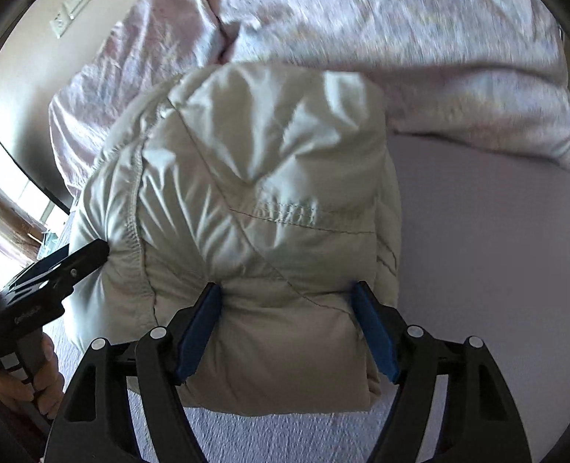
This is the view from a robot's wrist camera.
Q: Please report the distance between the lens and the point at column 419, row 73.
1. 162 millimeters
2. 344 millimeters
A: 1. 162 millimeters
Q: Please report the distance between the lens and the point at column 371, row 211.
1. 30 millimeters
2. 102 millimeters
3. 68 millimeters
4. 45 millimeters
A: 2. 102 millimeters
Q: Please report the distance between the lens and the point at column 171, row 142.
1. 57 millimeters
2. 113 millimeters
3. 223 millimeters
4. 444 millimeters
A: 2. 113 millimeters
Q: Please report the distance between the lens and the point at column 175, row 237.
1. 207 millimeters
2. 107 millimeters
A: 2. 107 millimeters
